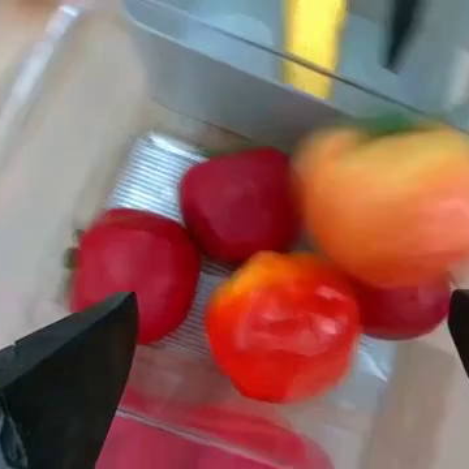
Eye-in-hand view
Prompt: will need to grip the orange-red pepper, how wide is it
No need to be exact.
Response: roughly 7 centimetres

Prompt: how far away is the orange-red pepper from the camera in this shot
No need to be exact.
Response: Around 18 centimetres.

